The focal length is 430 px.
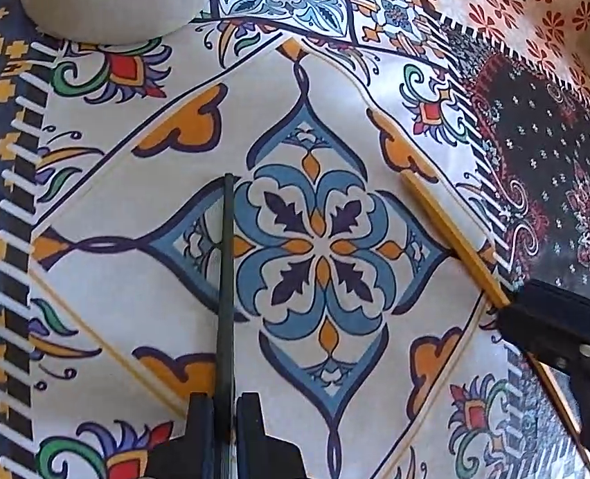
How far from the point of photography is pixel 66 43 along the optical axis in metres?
0.135

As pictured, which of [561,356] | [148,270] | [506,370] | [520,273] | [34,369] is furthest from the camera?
[520,273]

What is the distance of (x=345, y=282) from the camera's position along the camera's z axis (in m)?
0.151

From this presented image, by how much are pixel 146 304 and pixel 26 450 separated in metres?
0.059

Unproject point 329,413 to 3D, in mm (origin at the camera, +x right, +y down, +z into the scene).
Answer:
(13, 58, 135)

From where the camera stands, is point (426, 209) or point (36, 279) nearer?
point (36, 279)

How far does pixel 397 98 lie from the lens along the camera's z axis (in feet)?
0.628

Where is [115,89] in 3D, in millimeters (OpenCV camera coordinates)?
(-62, -56, 137)

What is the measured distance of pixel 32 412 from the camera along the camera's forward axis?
3.86 inches

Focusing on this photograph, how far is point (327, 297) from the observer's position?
5.78 inches

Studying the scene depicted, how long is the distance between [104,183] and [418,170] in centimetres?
12.9

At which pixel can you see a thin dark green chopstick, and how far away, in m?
(226, 283), 0.132 m

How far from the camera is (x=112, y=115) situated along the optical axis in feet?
0.440

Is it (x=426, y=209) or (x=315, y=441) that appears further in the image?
(x=426, y=209)

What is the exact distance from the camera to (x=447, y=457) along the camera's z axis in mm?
150

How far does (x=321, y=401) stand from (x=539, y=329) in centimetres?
10.0

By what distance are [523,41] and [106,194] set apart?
33.4cm

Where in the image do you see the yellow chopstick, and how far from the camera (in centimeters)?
[446, 232], 17.7 centimeters

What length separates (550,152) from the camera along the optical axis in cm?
24.5
